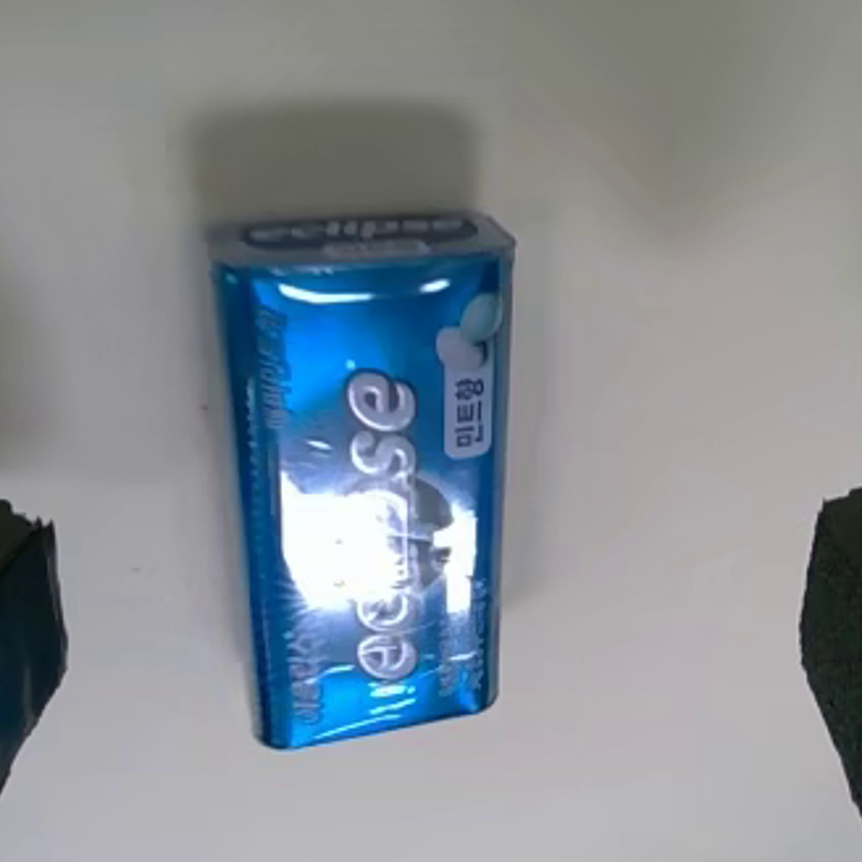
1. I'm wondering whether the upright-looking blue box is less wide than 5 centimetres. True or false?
True.
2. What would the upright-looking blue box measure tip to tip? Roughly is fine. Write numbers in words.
Seven centimetres.
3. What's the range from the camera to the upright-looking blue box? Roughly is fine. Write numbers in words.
Twelve centimetres.
